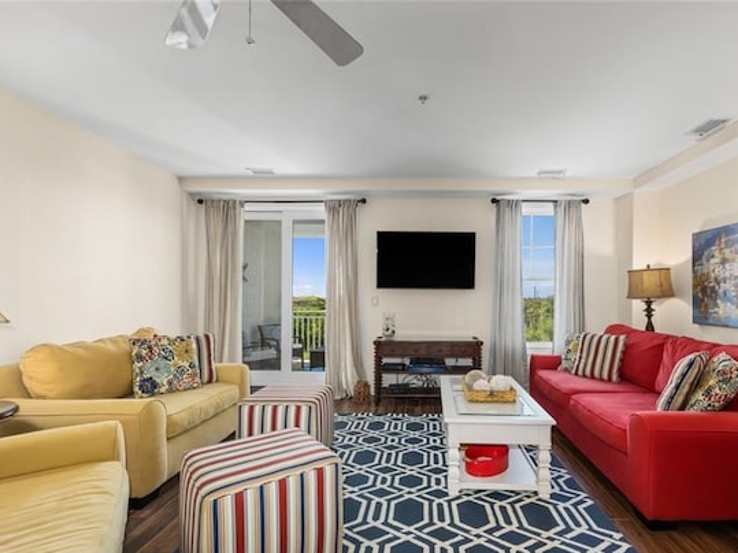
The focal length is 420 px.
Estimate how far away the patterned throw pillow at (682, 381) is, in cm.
237.1
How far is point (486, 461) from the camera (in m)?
2.576
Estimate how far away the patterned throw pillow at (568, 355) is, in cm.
396.9
